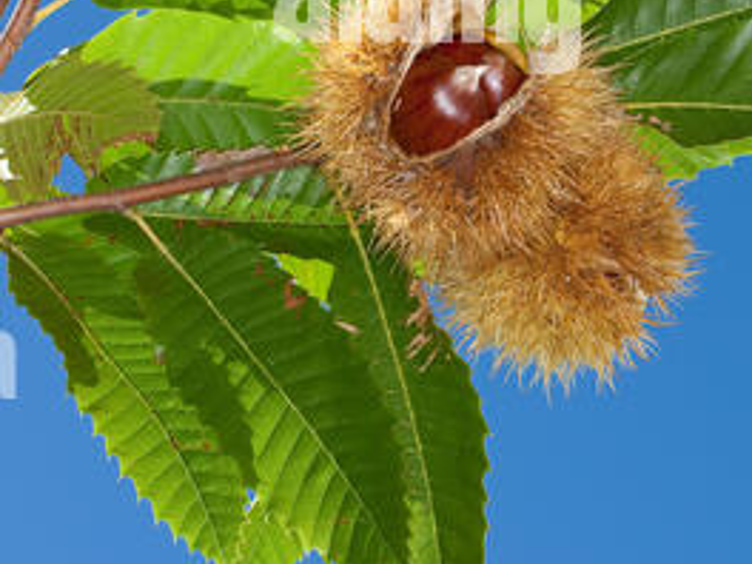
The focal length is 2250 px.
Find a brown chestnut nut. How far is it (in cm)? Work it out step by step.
Pixel: (451, 95)
Opposite edges: (394, 138), (505, 55)
Apparent size = √((505 − 394)² + (138 − 55)²) = 139 px
True size ≈ 2.8 cm
Depth = focal length × true size / apparent size = 2250 × 2.8 / 139 = 45.3 cm
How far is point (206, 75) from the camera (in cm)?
53.6
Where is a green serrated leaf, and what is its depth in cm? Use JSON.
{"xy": [423, 440], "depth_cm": 53.9}
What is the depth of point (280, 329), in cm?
52.6
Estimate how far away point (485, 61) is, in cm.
45.7
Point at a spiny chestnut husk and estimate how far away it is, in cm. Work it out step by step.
Pixel: (497, 180)
Opposite edges: (348, 9), (645, 351)
Apparent size = √((645 − 348)² + (351 − 9)²) = 453 px
True size ≈ 9.3 cm
Depth = focal length × true size / apparent size = 2250 × 9.3 / 453 = 46.2 cm
